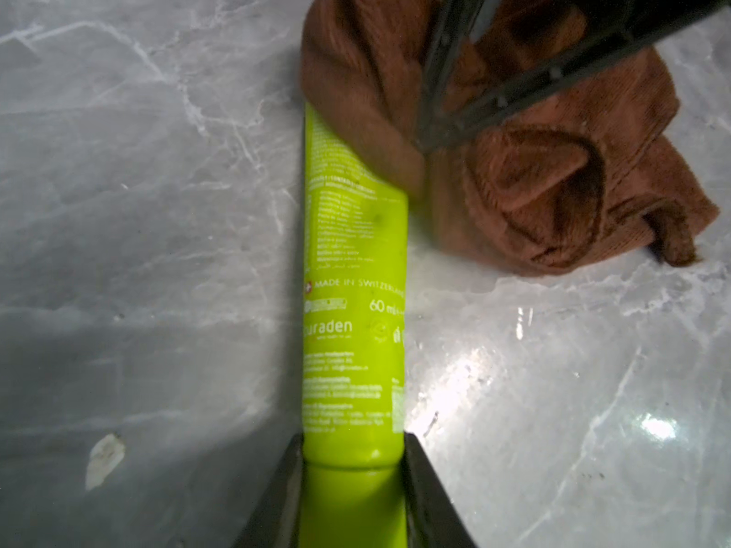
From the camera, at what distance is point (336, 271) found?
9.4 centimetres

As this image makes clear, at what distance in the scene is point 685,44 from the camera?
0.646ft

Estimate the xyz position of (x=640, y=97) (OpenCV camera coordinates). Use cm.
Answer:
(12.0, -7.2, 13.5)

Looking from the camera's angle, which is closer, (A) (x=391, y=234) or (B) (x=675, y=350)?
(A) (x=391, y=234)

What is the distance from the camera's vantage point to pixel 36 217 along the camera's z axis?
3.76 inches

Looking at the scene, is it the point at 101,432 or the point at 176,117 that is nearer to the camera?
the point at 101,432

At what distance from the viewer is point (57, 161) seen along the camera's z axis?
10.0cm

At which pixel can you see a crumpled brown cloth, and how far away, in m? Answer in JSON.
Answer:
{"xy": [527, 190], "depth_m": 0.110}

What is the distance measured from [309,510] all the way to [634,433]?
134 millimetres

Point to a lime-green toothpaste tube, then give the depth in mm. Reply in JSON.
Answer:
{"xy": [355, 285], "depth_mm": 93}

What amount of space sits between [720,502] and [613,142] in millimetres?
148

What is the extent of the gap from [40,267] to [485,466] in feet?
0.52

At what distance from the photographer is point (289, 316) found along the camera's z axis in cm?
10.6

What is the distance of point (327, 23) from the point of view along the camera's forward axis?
0.322 feet

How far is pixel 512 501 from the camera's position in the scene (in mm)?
110

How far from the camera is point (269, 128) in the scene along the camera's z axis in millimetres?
120

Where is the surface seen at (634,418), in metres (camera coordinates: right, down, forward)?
(0.112, 0.056, 0.129)

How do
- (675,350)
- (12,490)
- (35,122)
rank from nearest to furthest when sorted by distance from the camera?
(12,490) < (35,122) < (675,350)

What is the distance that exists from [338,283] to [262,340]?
0.03m
